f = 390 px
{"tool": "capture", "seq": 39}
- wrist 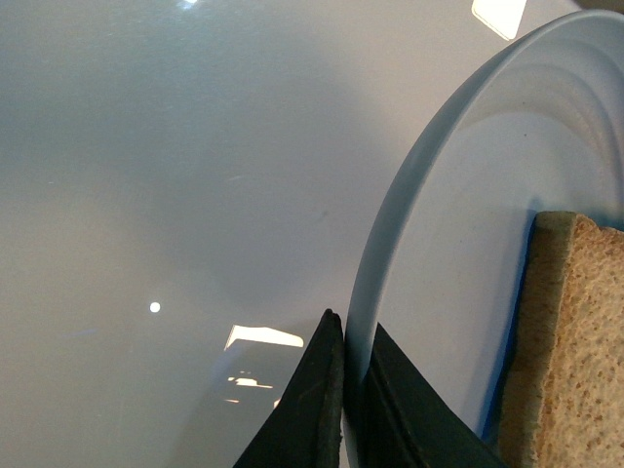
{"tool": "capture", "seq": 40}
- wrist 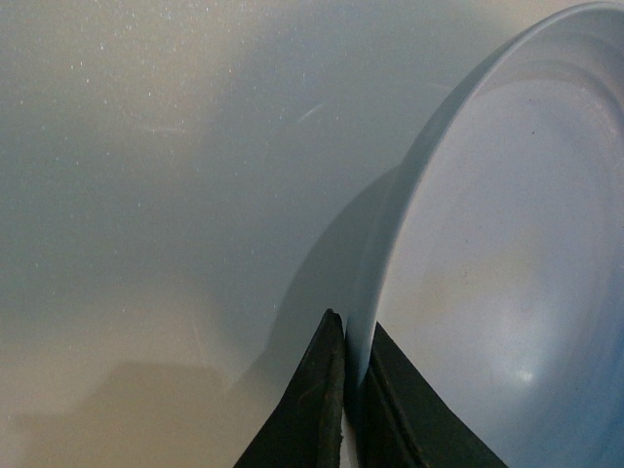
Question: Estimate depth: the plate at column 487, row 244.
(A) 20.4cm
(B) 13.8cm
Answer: (B)

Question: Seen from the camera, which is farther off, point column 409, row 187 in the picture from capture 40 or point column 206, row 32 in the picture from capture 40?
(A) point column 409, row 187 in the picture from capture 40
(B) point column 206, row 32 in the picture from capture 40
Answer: (B)

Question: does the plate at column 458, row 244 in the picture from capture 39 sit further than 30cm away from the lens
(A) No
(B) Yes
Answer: (A)

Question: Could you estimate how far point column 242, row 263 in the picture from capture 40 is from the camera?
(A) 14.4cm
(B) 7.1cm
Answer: (A)

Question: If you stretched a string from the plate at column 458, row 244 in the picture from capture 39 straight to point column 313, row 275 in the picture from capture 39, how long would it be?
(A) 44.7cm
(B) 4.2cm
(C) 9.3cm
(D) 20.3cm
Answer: (D)

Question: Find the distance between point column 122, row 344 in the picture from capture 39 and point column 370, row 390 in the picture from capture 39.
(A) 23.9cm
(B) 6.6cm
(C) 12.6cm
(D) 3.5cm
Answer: (A)

